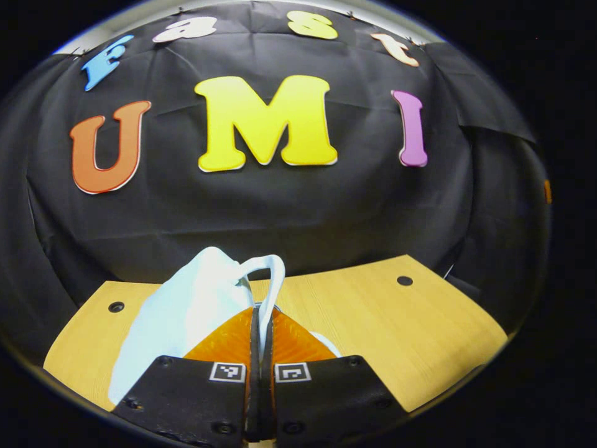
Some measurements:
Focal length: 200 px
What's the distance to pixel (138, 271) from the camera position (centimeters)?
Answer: 43.2 cm
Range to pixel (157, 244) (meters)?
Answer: 0.427 m
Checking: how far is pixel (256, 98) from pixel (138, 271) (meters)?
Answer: 0.635 m
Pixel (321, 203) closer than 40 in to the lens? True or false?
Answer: true
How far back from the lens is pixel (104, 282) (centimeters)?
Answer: 38.5 cm
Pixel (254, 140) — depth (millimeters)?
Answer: 417 mm
